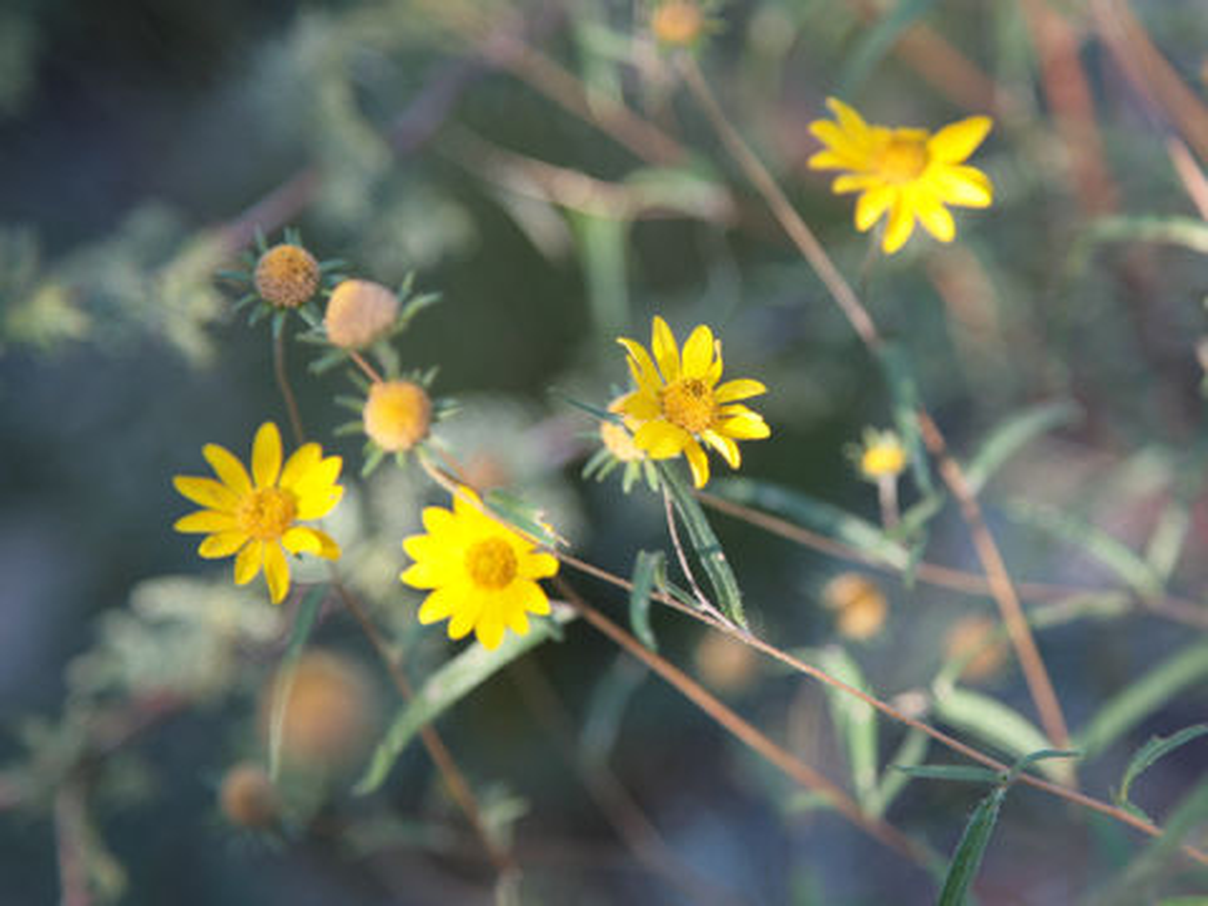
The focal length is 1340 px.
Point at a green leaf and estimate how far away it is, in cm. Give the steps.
Position in the image: (451, 693)
Opposite edges: (353, 788), (564, 607)
Apparent size = sqrt((564 - 353)^2 + (788 - 607)^2) = 278 px
Real size ≈ 5.1 cm
Distance = focal length * real size / apparent size = 1340 * 5.1 / 278 = 24.6 cm
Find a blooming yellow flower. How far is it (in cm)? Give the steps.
Position in the image: (904, 172)
Opposite edges: (819, 152), (992, 195)
Apparent size = sqrt((992 - 819)^2 + (195 - 152)^2) = 178 px
Real size ≈ 3.3 cm
Distance = focal length * real size / apparent size = 1340 * 3.3 / 178 = 24.8 cm
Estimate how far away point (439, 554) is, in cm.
23.5
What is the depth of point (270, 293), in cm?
23.1
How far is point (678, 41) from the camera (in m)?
0.308
